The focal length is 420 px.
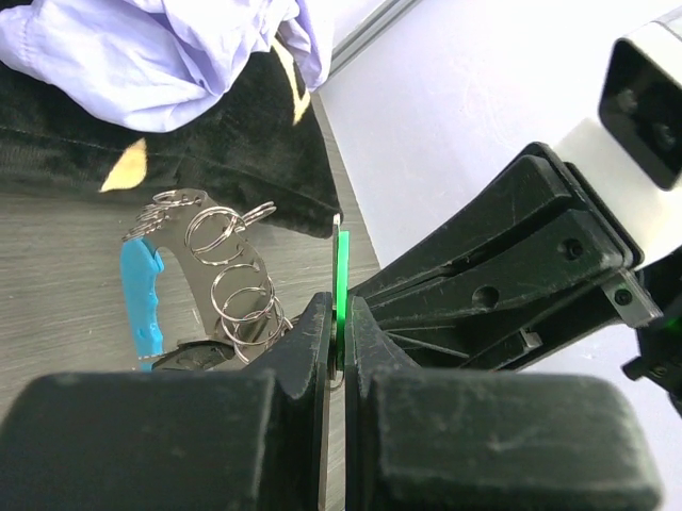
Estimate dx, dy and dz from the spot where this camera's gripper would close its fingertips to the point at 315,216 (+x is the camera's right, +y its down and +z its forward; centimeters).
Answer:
(-2.7, -6.3, 32.9)

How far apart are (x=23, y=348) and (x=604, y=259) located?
405 mm

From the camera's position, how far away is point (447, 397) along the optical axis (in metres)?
0.034

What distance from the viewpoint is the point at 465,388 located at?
34 millimetres

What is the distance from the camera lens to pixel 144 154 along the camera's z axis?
1.117 feet

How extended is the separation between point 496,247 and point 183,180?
1.045 ft

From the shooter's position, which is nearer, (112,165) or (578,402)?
(578,402)

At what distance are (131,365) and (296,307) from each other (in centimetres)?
23.0

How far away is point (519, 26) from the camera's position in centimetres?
64.1

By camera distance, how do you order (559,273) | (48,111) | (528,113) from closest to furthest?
(559,273) < (48,111) < (528,113)

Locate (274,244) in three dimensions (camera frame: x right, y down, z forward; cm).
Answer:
(-9.4, -1.8, 58.5)

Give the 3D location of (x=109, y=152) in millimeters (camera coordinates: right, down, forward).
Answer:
(-178, -80, 318)

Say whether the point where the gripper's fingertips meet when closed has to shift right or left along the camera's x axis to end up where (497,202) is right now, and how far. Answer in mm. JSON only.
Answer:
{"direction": "right", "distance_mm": 62}

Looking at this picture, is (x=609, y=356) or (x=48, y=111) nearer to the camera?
(x=48, y=111)

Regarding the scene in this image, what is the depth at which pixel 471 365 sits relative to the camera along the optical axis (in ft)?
0.607

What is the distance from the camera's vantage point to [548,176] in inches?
5.93

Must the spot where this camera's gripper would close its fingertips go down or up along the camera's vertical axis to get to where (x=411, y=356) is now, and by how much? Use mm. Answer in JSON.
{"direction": "down", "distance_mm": 27}

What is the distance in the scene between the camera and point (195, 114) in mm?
298

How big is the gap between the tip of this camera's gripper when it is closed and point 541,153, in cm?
9.9

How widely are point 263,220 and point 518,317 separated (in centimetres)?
32.2

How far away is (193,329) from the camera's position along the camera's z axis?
450 mm

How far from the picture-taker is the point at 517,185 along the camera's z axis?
0.509 feet

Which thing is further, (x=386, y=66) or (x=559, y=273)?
(x=386, y=66)

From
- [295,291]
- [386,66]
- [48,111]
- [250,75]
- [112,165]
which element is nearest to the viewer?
[48,111]

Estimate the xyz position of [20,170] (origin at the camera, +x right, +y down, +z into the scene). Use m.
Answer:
(-0.223, -0.060, 0.287)

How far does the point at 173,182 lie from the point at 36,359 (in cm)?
18.7

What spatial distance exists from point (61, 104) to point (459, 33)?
0.635m
